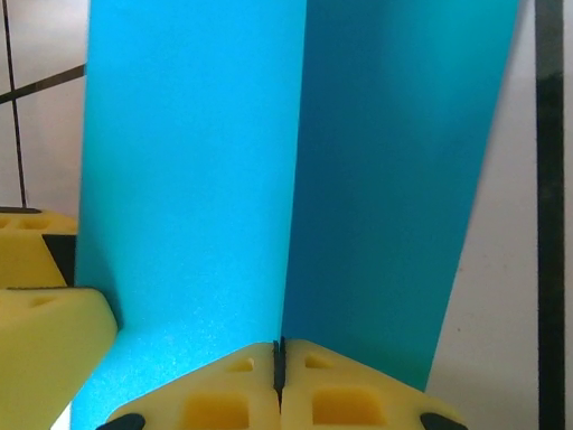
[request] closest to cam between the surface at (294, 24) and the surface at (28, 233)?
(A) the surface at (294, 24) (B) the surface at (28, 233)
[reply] (A) the surface at (294, 24)
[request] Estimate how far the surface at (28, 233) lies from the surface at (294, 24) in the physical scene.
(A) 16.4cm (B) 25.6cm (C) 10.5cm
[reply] (C) 10.5cm
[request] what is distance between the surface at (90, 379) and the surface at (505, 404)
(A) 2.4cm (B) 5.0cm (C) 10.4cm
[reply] (C) 10.4cm
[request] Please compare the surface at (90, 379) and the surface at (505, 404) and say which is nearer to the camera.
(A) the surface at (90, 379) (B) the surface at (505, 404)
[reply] (B) the surface at (505, 404)
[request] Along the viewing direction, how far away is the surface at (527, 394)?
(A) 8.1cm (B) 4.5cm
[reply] (A) 8.1cm
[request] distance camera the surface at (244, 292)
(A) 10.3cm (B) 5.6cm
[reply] (A) 10.3cm
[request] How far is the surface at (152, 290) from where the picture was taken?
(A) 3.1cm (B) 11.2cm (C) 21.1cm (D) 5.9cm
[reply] (B) 11.2cm
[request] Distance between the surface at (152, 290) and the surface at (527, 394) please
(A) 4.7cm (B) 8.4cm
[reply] (B) 8.4cm
